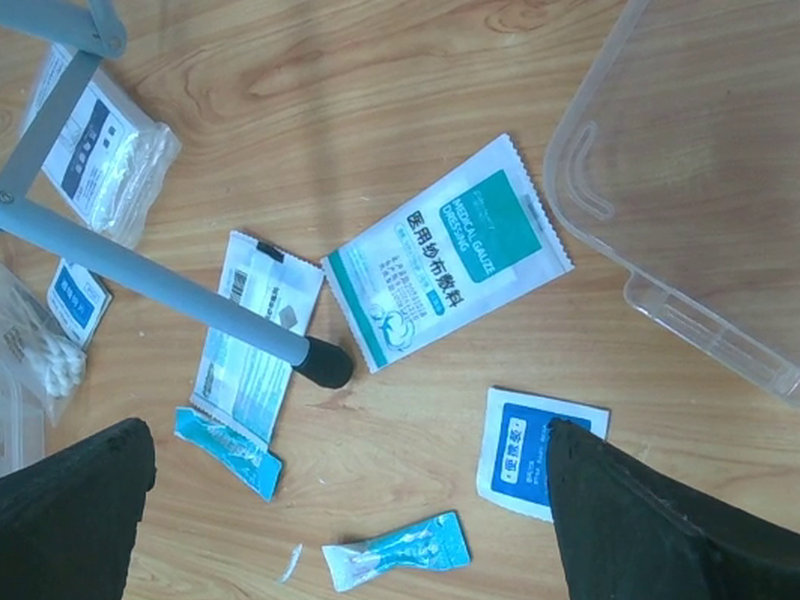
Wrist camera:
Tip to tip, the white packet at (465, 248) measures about 101 millimeters.
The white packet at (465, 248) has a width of 58 millimeters.
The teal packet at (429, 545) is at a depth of 294 millimeters.
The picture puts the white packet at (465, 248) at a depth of 268 millimeters.
